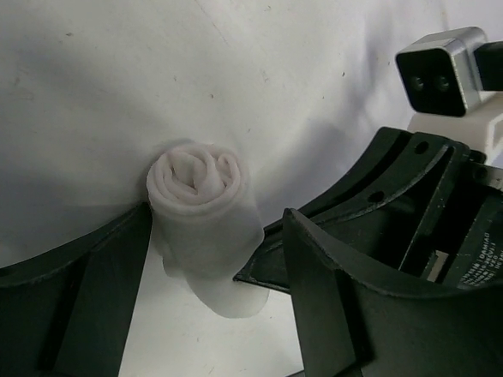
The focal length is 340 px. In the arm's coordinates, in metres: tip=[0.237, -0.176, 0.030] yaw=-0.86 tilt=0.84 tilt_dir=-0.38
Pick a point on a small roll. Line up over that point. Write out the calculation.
Small roll: at (208, 230)
Going straight down, the gripper lands at: (214, 213)
Offset right in the image ≈ -0.008 m
Offset up in the image ≈ -0.001 m
Image right, in the arm's axes = (cos(yaw), sin(yaw)) = (cos(-0.86), sin(-0.86)) = (0.652, -0.758)
Image up, in the arm's axes = (-sin(yaw), cos(yaw)) = (0.758, 0.652)
Move = offset right × image right + offset up × image up = -0.008 × (0.652, -0.758) + (-0.001) × (0.758, 0.652) = (-0.006, 0.005) m
Target = tip + move = (0.237, -0.176) + (-0.006, 0.005) = (0.231, -0.171) m
Length of the move = √((-0.006)² + 0.005²) = 0.008 m
Lined up before the move (within 0.02 m)? 0.008 < 0.02, so yes
